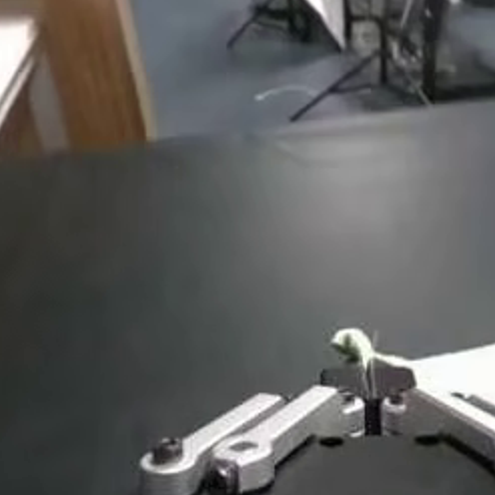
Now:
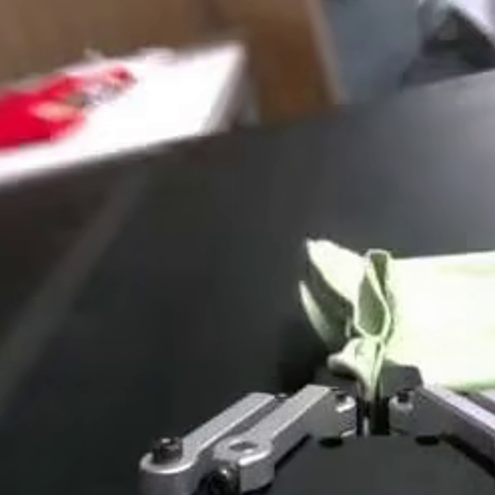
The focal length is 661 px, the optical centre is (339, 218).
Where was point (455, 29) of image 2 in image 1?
[286, 0]
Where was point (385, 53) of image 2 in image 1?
[213, 13]
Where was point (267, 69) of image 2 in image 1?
[67, 47]
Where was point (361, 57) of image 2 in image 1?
[187, 14]
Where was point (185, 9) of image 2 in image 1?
out of view
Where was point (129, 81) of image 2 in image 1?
out of view
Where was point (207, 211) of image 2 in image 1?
out of view
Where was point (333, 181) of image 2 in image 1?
[103, 258]
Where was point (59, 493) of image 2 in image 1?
out of view
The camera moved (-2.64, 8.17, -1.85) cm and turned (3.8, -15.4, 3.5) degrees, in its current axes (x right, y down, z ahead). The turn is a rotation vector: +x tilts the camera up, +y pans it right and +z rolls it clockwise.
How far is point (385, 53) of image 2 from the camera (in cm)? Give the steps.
Same point in image 1: (213, 13)
Lens distortion: small
With the camera's turn undone = (213, 13) rotated by (-3.8, 15.4, -3.5) degrees = (382, 66)
Disparity in y = 66 - 53 = 13 px
Pixels from centre = 66 - 218 = -152 px
Depth = (focal length * move down - pixels from centre * move ahead) / disparity = (661 * 8.17 - (-152) * (-1.85)) / 13 = (5400.37 - 281.2) / 13 = 5119.17 / 13 = 393.8 cm
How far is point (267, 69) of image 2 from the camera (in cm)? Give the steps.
Same point in image 1: (67, 47)
Lens distortion: small
With the camera's turn undone = (67, 47) rotated by (-3.8, 15.4, -3.5) degrees = (253, 114)
Disparity in y = 114 - 69 = 45 px
Pixels from centre = 114 - 218 = -104 px
Depth = (focal length * move down - pixels from centre * move ahead) / disparity = (661 * 8.17 - (-104) * (-1.85)) / 45 = (5400.37 - 192.4) / 45 = 5207.97 / 45 = 115.7 cm
